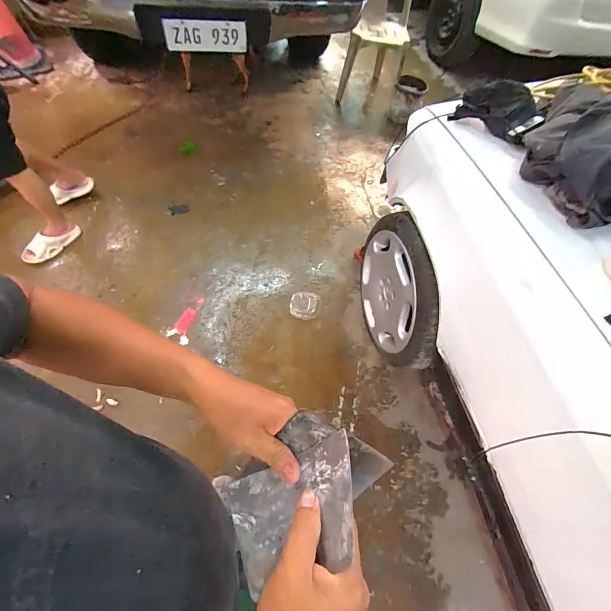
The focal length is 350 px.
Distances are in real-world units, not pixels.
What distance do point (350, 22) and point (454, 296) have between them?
4.929 feet

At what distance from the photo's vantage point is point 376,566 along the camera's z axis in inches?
48.49

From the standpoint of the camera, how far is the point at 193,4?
166.2 cm

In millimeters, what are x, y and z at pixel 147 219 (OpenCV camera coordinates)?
(-938, -512, 2050)

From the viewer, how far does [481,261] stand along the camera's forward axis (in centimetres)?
101.1

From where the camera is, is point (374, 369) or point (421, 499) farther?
point (374, 369)

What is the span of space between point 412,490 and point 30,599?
1.372 meters

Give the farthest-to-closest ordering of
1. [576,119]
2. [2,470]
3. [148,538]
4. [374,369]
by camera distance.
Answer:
[374,369], [576,119], [148,538], [2,470]

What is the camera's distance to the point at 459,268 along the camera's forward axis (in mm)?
1063

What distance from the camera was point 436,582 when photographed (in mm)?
1199

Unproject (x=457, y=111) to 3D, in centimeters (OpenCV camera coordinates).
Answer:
(51.3, -65.5, 116.6)

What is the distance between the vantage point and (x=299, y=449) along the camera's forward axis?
0.333m

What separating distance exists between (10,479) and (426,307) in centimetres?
112.9

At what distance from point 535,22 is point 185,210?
2345 mm

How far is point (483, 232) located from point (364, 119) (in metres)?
1.839

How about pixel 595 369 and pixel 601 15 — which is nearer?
pixel 595 369

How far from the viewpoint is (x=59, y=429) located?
10.60 inches

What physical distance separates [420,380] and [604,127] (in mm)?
1024

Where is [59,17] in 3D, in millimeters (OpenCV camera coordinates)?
(-1177, -1381, 1653)

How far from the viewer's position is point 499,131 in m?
1.092

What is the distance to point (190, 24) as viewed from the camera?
1.715 m

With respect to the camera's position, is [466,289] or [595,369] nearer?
[595,369]

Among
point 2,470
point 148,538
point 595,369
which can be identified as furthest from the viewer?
point 595,369
